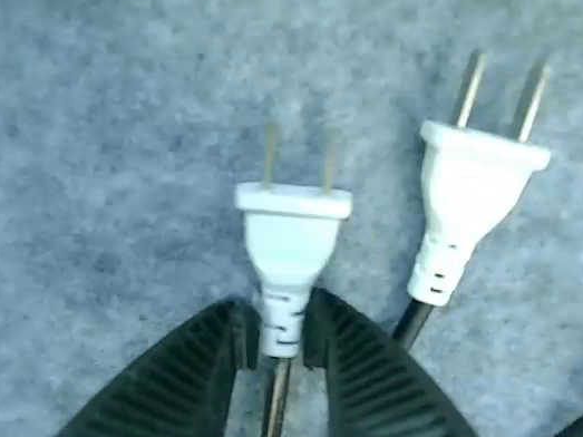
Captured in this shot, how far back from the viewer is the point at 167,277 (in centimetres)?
13.8

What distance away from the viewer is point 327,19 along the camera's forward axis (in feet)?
0.398

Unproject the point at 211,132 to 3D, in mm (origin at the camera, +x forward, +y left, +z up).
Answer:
(129, 21, 22)

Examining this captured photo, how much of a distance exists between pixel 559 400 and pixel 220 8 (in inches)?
5.29

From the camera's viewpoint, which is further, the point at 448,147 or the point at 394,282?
the point at 394,282

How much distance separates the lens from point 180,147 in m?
0.131

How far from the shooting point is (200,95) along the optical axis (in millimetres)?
127

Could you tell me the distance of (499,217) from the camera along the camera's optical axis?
0.119m

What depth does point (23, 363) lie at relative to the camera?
0.147m

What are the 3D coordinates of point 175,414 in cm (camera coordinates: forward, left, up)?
(8.8, 2.0, -3.4)

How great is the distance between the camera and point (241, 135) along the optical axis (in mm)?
129

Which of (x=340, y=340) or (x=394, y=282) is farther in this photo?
(x=394, y=282)

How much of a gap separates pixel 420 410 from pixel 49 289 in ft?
0.346

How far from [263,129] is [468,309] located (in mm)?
71

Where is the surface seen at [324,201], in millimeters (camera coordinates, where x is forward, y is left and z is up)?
(114, -8, 4)

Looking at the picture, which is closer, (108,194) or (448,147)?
(448,147)

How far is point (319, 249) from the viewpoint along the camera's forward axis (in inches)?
4.58

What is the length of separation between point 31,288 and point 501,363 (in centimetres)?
13.0

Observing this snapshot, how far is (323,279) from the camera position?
0.446ft

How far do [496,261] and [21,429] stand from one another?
0.475ft

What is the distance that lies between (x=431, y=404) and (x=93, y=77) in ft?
0.358
